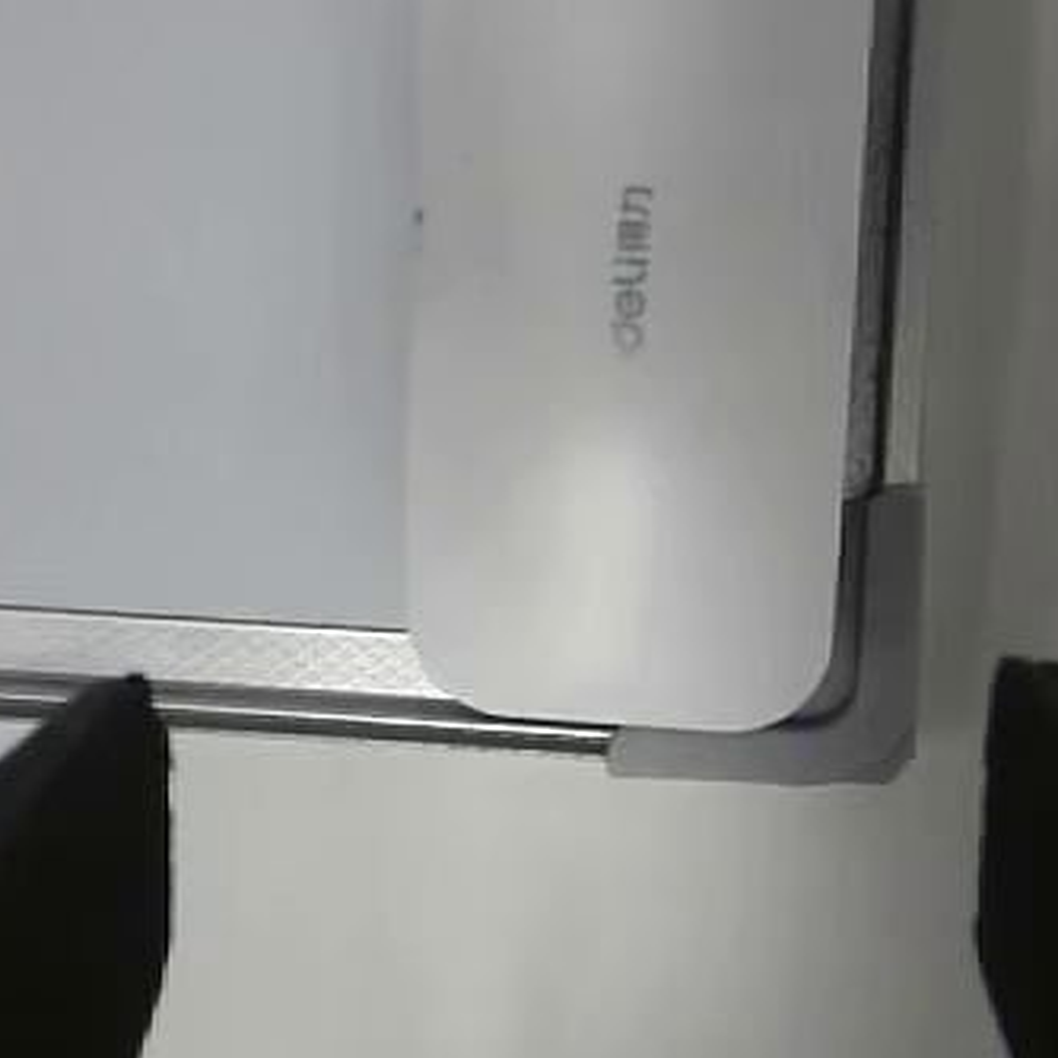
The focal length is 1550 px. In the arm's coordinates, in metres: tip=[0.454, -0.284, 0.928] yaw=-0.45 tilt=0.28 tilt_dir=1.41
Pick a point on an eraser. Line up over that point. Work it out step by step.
Eraser: at (640, 252)
Going straight down, the gripper lands at: (613, 515)
Error right in the image ≈ 0.003 m
Error up in the image ≈ 0.037 m
Image right, in the arm's axes = (cos(yaw), sin(yaw)) = (cos(-0.45), sin(-0.45)) = (0.900, -0.435)
Image up, in the arm's axes = (-sin(yaw), cos(yaw)) = (0.435, 0.900)
Move = error right × image right + error up × image up = 0.003 × (0.900, -0.435) + 0.037 × (0.435, 0.900) = (0.019, 0.032) m
Target = tip + move = (0.454, -0.284) + (0.019, 0.032) = (0.473, -0.252) m
Length of the move = √(0.019² + 0.032²) = 0.037 m
Already lined up (within 0.02 m)? 0.037 ≥ 0.02, so no
